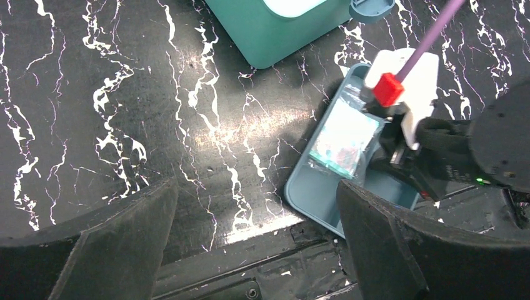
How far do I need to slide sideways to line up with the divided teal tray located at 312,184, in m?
It's 0.070 m to the right.
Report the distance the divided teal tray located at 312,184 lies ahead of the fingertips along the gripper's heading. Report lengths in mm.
About 111 mm, forward only.
